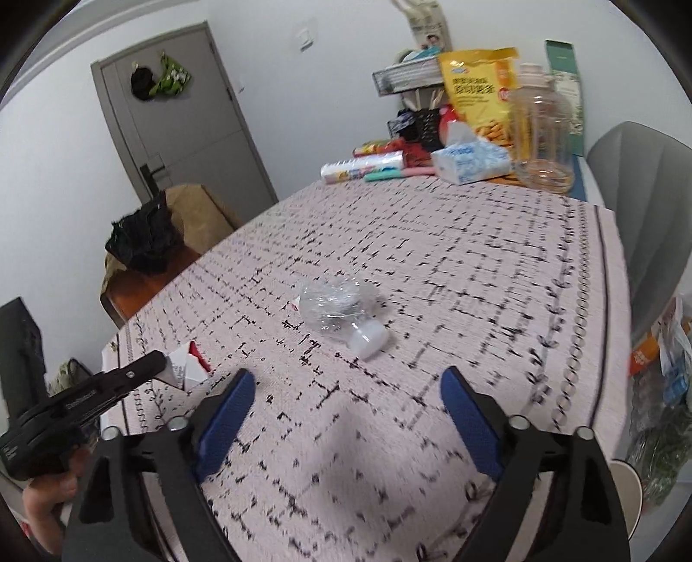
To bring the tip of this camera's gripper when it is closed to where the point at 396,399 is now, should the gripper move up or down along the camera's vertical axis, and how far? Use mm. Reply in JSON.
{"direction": "down", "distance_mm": 36}

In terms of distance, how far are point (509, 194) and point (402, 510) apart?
1.446ft

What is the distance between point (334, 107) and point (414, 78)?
1.814ft

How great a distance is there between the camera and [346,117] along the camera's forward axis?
1036 millimetres

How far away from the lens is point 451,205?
1.197 feet

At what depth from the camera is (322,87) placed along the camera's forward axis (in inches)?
38.25

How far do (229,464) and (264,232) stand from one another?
0.423 meters

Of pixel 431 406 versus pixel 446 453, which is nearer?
pixel 446 453

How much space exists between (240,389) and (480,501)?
14.6 centimetres

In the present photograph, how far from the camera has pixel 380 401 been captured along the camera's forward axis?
0.178 metres

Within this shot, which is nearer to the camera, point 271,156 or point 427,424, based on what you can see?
point 427,424

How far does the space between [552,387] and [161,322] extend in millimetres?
505

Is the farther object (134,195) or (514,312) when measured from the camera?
(134,195)

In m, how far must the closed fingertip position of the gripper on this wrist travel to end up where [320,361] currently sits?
0.097

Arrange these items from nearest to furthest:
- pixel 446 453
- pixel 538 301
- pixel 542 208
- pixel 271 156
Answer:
pixel 446 453
pixel 538 301
pixel 542 208
pixel 271 156

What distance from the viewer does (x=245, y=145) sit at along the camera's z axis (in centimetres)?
159.1

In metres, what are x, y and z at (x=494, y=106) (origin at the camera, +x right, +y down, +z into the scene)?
(0.333, -0.427, 0.410)

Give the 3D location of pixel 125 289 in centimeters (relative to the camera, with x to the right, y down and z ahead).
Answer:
(-71.3, -2.3, 63.7)

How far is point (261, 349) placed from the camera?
0.252m

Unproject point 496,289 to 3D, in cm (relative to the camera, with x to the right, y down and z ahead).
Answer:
(14.1, -0.7, 22.2)

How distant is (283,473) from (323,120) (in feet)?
4.616

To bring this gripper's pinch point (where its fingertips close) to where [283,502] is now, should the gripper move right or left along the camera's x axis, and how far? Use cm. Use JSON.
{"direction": "left", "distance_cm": 4.4}

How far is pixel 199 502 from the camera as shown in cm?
4.2

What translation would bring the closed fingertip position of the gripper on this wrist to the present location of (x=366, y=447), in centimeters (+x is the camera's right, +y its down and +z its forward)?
(1.2, 6.3, 2.6)

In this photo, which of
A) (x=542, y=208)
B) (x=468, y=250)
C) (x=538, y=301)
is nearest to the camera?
(x=538, y=301)

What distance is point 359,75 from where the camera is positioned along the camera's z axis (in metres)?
0.831

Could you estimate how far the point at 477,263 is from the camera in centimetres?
25.4
